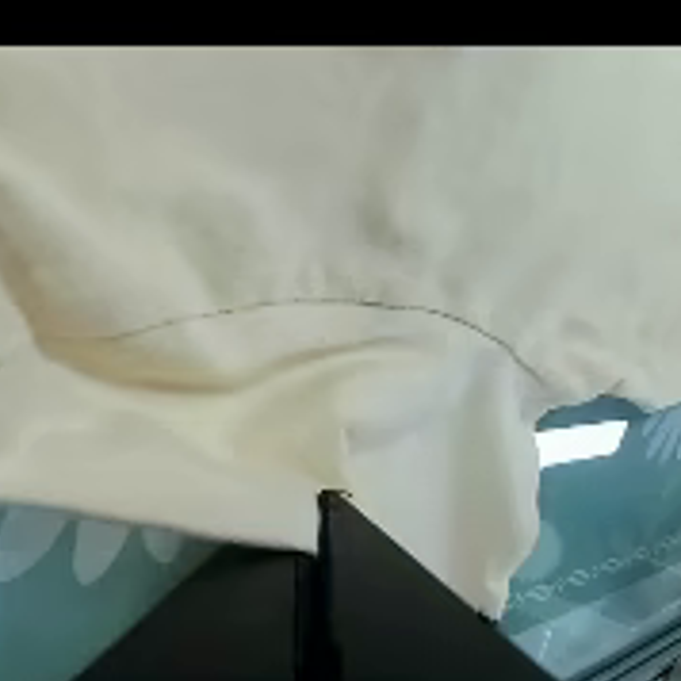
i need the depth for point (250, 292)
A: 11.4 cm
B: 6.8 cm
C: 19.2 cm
C
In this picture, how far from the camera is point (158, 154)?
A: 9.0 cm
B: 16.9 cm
B
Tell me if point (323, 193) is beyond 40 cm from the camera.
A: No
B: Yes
A
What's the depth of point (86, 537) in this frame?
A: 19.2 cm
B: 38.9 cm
A
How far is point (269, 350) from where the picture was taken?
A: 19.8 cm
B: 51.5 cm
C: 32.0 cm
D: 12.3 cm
A
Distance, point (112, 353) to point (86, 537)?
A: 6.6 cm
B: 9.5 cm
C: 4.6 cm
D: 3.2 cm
C
